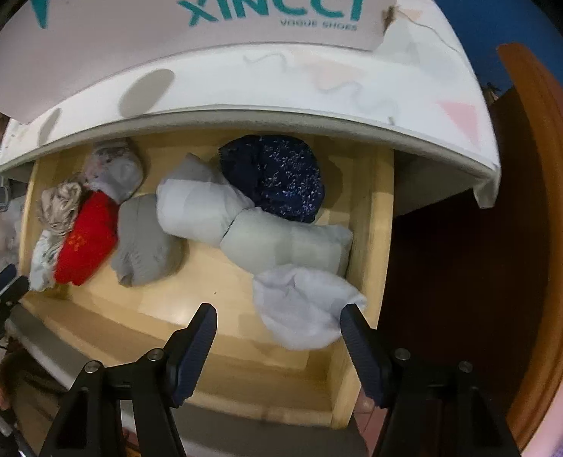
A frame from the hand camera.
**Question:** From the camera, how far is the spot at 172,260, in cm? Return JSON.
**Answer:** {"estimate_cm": 22.7}

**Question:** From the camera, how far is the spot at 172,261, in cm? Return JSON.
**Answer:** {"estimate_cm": 22.7}

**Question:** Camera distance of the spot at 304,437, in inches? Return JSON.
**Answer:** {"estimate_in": 5.2}

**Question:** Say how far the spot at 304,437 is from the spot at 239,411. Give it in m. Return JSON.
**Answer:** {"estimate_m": 0.061}

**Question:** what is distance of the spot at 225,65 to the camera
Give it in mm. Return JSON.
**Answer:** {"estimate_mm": 86}

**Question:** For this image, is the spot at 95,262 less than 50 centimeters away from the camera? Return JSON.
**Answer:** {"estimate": true}

